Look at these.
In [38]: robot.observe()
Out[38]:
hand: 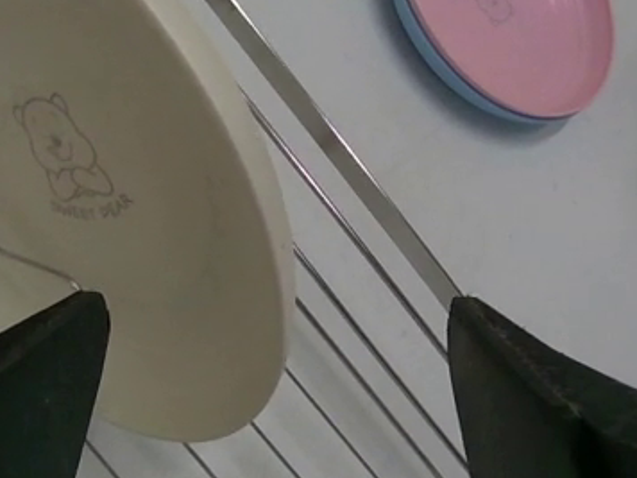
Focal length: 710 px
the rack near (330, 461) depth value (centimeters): 36.2
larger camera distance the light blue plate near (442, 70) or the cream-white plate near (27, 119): light blue plate
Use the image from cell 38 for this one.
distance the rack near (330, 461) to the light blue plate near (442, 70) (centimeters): 25.3
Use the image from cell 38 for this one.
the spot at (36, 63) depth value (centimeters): 19.3
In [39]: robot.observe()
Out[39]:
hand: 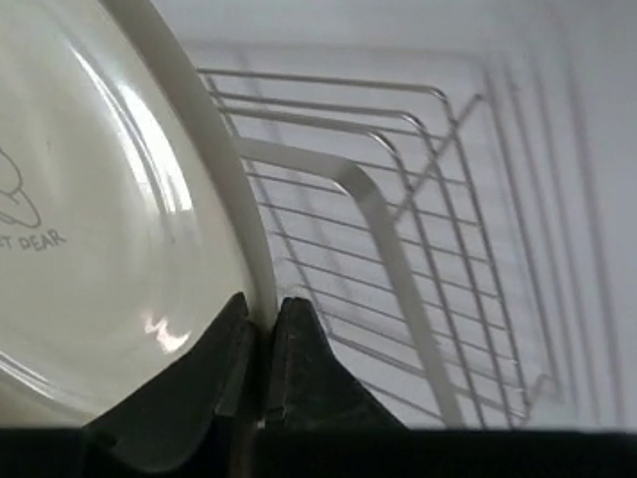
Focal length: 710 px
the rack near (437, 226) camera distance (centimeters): 46.5
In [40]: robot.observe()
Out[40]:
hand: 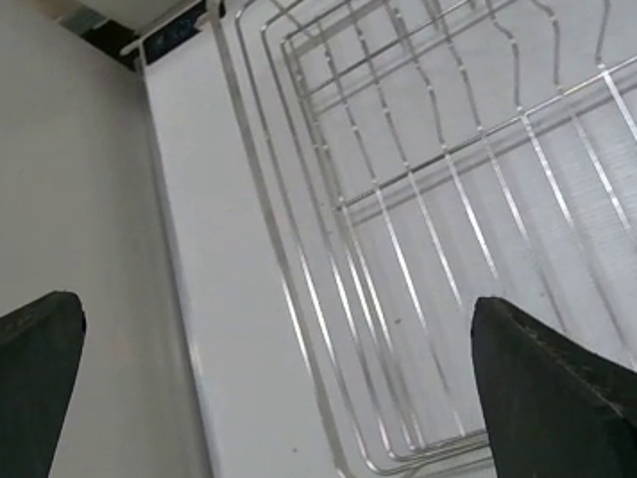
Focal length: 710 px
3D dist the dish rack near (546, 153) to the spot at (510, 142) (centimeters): 2.8
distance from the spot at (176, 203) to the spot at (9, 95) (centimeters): 17.9
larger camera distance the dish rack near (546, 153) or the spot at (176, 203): spot at (176, 203)
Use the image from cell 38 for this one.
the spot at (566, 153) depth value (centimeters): 52.0
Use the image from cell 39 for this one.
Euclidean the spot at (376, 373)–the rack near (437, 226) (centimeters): 26.5
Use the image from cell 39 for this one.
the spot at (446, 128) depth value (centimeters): 39.6
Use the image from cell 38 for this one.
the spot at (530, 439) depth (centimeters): 9.4
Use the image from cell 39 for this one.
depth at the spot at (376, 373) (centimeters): 68.9
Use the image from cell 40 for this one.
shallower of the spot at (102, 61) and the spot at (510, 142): spot at (510, 142)
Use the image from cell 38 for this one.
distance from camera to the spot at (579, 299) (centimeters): 48.8
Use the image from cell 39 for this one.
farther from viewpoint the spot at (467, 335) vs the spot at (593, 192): spot at (467, 335)
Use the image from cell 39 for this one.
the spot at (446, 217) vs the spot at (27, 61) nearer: spot at (27, 61)
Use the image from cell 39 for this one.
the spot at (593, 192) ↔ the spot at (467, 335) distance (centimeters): 20.0
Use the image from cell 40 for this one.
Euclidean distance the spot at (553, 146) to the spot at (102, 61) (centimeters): 48.1
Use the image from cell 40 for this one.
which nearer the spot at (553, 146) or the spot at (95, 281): spot at (553, 146)
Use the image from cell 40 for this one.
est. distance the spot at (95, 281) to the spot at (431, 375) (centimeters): 30.3
